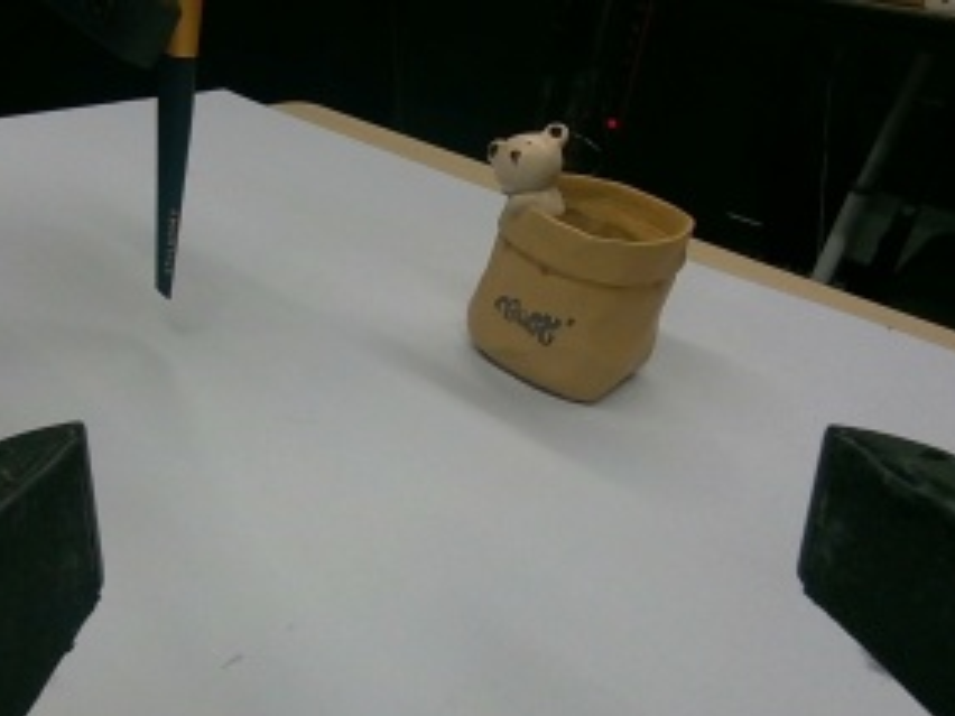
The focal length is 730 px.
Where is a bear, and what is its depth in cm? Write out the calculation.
Pixel: (526, 156)
Endpoints: (525, 134), (538, 207)
Apparent span = sqrt((538 - 525)^2 + (207 - 134)^2) = 74 px
True span ≈ 2.9 cm
Depth = focal length * true span / apparent span = 730 * 2.9 / 74 = 28.6 cm
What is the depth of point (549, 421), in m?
0.309
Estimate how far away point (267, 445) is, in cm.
28.3
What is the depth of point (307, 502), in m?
0.258
